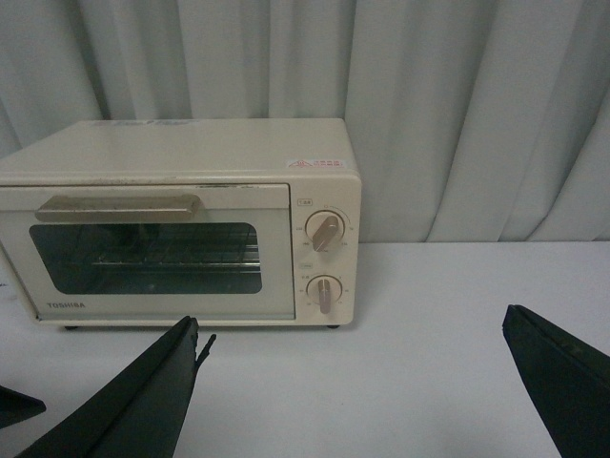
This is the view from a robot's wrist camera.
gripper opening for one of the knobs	35mm
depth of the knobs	347mm
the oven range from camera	317mm
